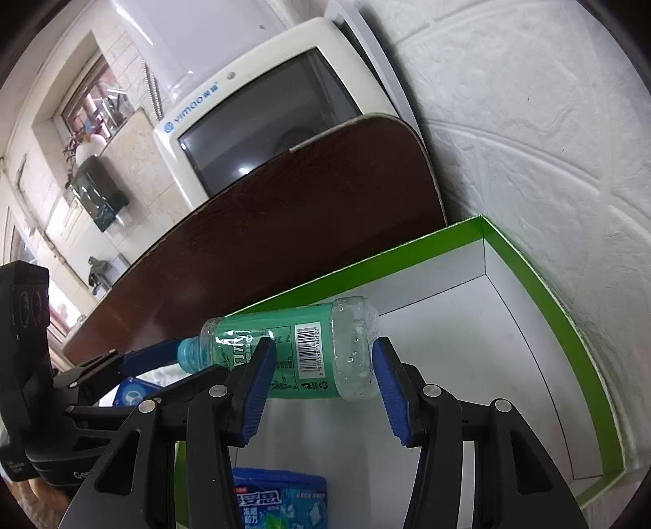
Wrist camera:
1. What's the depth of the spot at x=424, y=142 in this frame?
0.204 m.
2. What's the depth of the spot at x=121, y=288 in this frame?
0.226 m.
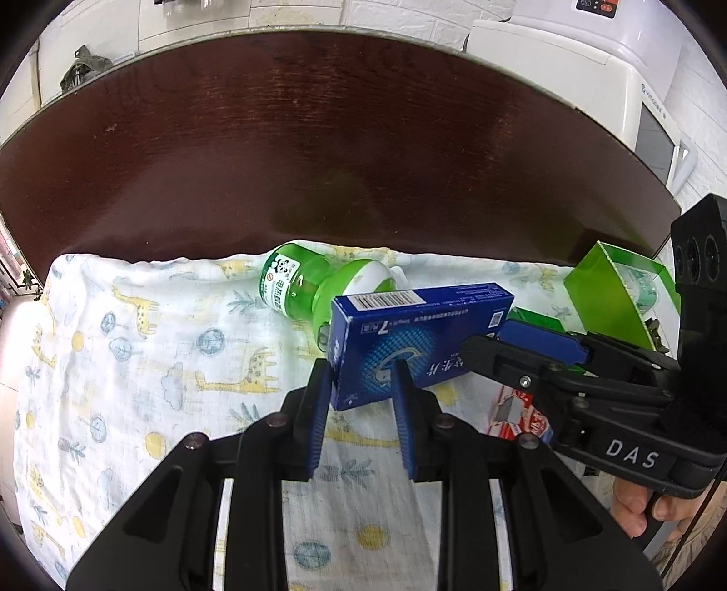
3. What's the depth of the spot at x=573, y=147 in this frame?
0.134 m.
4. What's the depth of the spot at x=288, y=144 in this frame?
0.128 m.
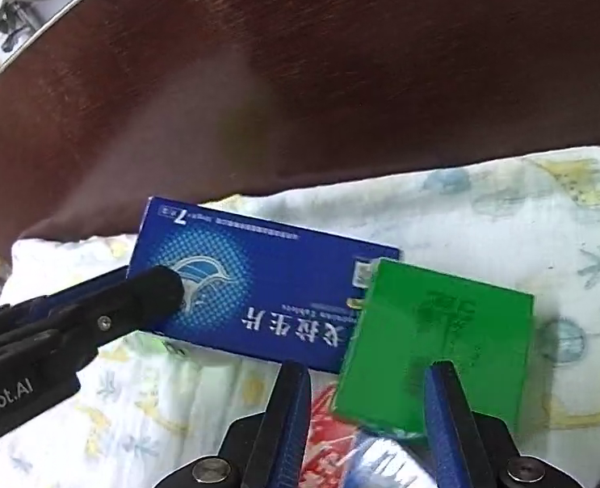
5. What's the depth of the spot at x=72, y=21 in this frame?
0.207 m.
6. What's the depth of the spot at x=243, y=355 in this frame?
0.187 m.
